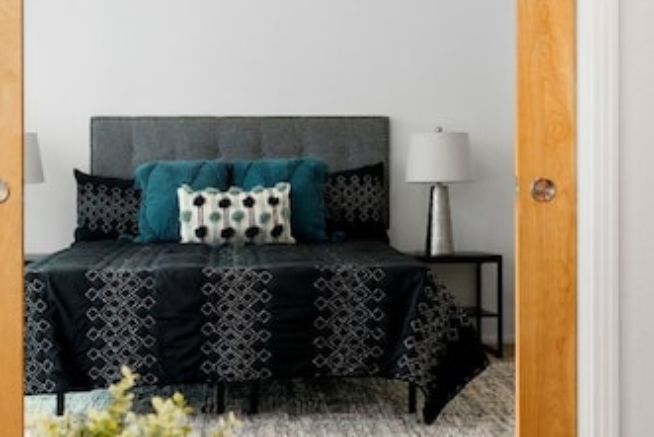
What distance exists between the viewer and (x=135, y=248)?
4699 millimetres

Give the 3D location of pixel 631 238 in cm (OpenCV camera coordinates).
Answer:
(70, 4, 247)

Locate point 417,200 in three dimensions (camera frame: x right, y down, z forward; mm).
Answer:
(491, -99, 5733)

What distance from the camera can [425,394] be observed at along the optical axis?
395 cm

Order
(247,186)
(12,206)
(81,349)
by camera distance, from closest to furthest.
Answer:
(12,206), (81,349), (247,186)

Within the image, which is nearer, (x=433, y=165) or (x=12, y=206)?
(x=12, y=206)

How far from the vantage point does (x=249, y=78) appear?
5.61 meters

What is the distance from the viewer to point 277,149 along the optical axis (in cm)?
555

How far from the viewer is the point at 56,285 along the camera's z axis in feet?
12.3

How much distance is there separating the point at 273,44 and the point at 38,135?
53.3 inches

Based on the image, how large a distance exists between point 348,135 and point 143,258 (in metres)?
1.72

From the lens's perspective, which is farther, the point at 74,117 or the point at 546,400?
the point at 74,117

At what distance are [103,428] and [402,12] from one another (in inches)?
187

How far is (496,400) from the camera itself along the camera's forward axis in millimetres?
4433

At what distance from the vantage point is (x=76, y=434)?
113 centimetres

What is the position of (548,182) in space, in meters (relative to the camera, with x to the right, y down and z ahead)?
(0.52, -0.09, 2.52)

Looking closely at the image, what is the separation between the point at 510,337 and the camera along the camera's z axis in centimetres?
574

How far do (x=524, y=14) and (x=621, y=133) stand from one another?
0.36 meters

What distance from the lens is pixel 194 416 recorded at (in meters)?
4.10

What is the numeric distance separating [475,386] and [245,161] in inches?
65.6

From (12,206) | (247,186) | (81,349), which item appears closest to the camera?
(12,206)

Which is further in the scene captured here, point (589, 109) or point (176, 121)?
point (176, 121)

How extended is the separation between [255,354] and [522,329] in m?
1.51
